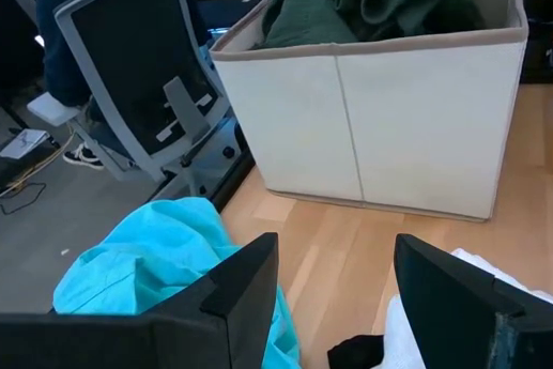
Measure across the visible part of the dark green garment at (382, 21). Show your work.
Real size ≈ 24.4 cm
Endpoints: (263, 21), (482, 21)
Size in pixels = 482 - 263 = 219 px
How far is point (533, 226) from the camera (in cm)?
35.9
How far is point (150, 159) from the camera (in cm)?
139.1
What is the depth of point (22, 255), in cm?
194.3
